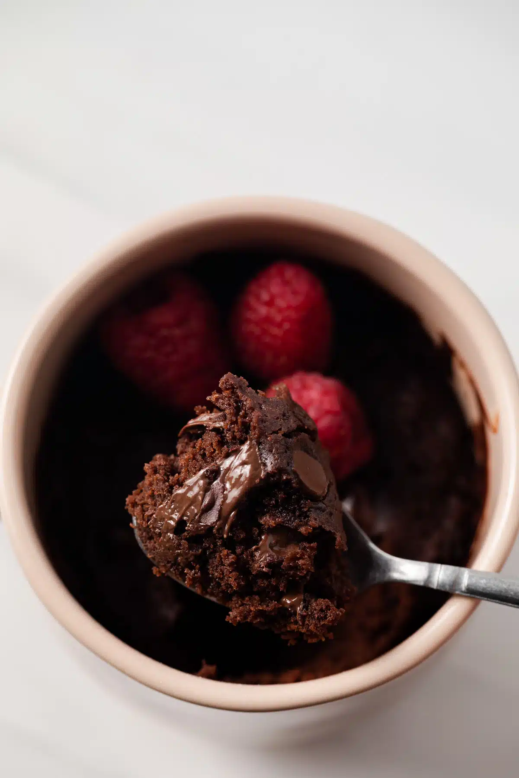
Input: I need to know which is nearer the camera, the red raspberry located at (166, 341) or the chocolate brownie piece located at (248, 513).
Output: The chocolate brownie piece.
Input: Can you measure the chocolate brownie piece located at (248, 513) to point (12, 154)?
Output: Around 0.100 meters.
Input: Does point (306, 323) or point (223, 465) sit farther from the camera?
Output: Point (306, 323).
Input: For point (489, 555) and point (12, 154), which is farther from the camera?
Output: Point (12, 154).
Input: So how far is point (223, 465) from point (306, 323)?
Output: Around 0.040 meters.
